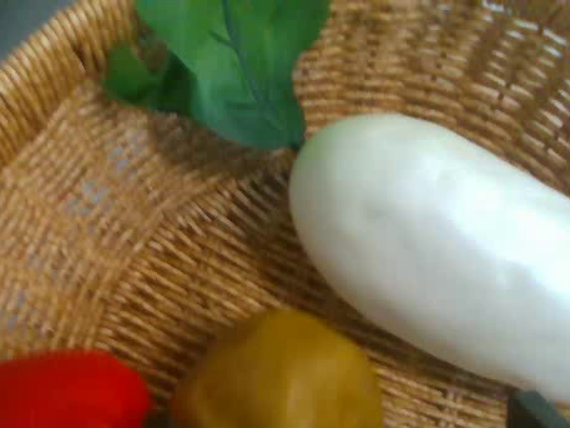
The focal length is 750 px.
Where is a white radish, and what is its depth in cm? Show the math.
Pixel: (462, 255)
Edges: (412, 342), (509, 164)
Apparent span = sqrt((509 - 412)^2 + (342 - 164)^2) = 203 px
Real span: about 5.8 cm
Depth = focal length * real span / apparent span = 750 * 5.8 / 203 = 21.4 cm
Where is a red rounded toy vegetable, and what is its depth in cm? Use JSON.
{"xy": [35, 424], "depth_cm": 19.2}
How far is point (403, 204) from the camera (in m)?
0.210
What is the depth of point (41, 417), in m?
0.193
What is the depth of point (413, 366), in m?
0.251
